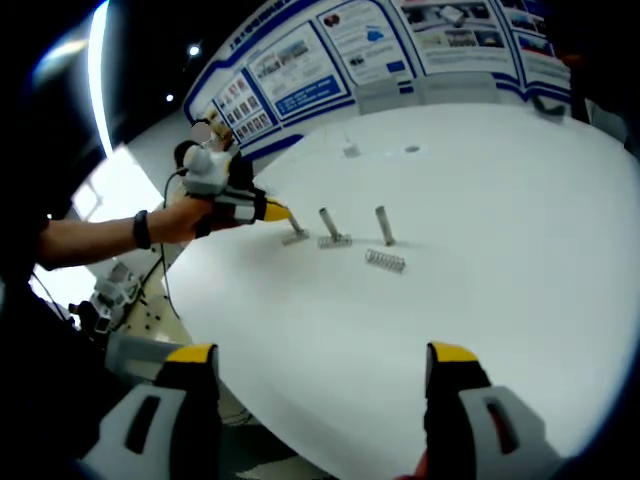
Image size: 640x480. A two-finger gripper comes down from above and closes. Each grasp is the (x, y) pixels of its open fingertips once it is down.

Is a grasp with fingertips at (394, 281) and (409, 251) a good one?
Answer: Yes

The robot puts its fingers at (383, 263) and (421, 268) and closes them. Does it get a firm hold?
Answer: No

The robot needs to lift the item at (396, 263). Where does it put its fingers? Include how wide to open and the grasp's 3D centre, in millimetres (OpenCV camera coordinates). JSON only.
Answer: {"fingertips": [[359, 254], [413, 268]], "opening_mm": 78, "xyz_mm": [76, 16, 253]}

